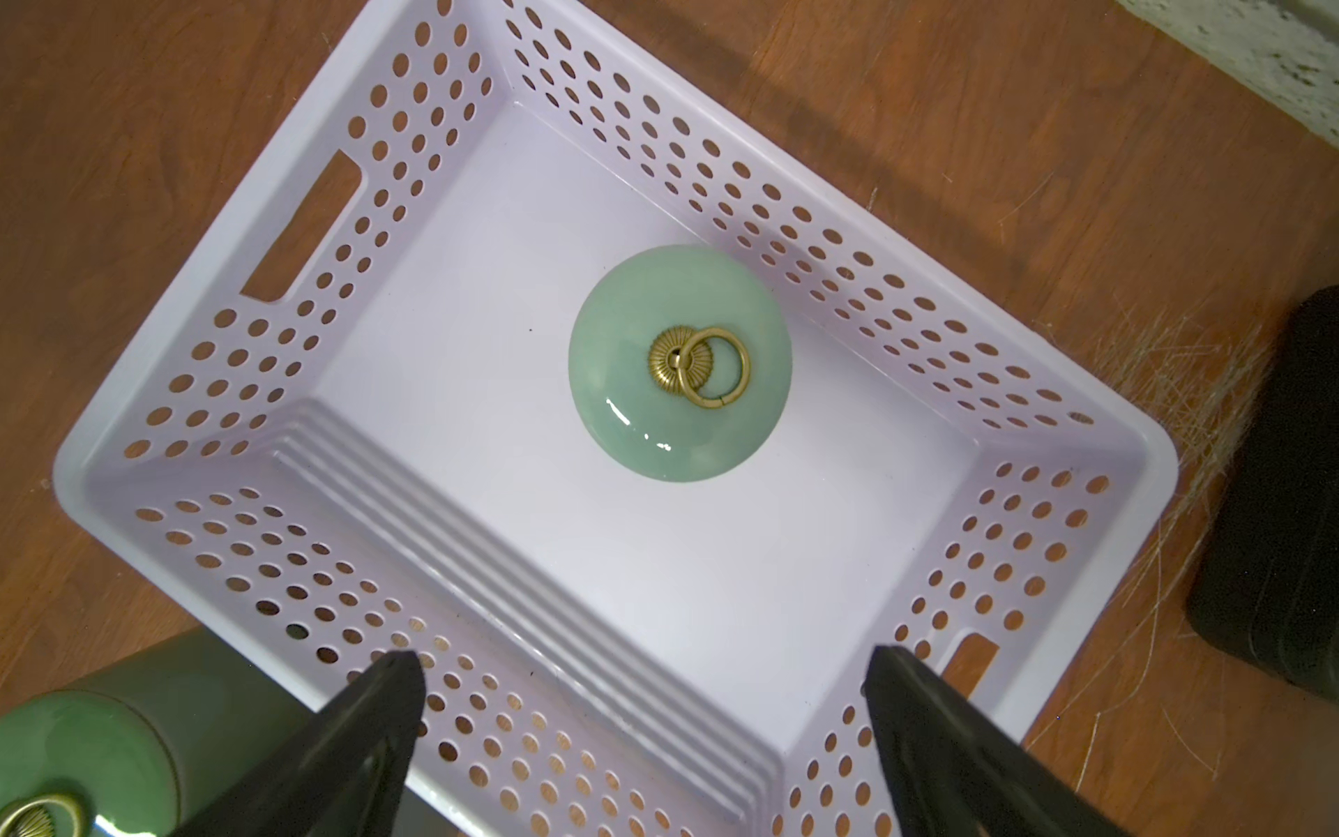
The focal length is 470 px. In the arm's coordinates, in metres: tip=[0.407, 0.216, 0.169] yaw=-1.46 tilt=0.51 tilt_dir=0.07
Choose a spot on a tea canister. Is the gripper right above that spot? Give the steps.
Tea canister: at (630, 405)
Spot straight below the gripper: (644, 531)
Gap right in the picture ≈ -0.006 m
Gap up in the picture ≈ 0.056 m
Picture right, in the arm's axes = (cos(yaw), sin(yaw)) = (cos(-1.46), sin(-1.46)) = (0.111, -0.994)
Picture up, in the arm's axes = (-sin(yaw), cos(yaw)) = (0.994, 0.111)
Move = gap right × picture right + gap up × picture up = -0.006 × (0.111, -0.994) + 0.056 × (0.994, 0.111) = (0.055, 0.012) m
Goal = tip + move = (0.407, 0.216) + (0.055, 0.012) = (0.462, 0.228) m
Length of the move = √(0.055² + 0.012²) = 0.056 m
Lined up (within 0.02 m)? 0.056 ≥ 0.02, so no
